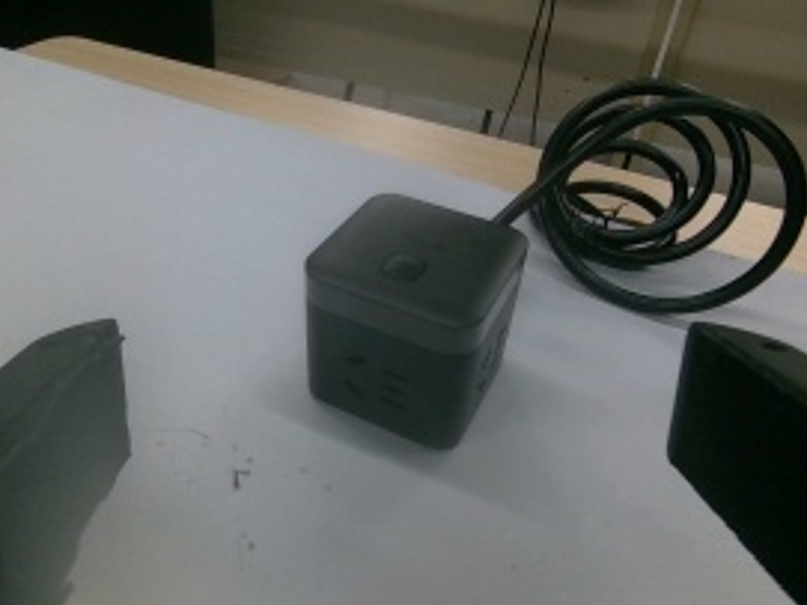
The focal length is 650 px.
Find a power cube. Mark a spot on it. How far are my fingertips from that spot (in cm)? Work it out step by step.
Where the fingertips would meet: pixel (389, 347), depth ≈ 11.2 cm
Power cube: pixel (415, 320), depth ≈ 18.9 cm
Ahead = object depth - fingertip depth = 18.9 - 11.2 = 7.7 cm
Right of the fingertips ≈ 1.4 cm
Down from the fingertips ≈ -0.3 cm
Distance = √(ahead² + right² + down²) = √(7.7² + 1.4² + (-0.3)²) = 7.8 cm
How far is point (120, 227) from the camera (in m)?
0.322
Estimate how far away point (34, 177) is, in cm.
36.2
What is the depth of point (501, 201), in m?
0.344
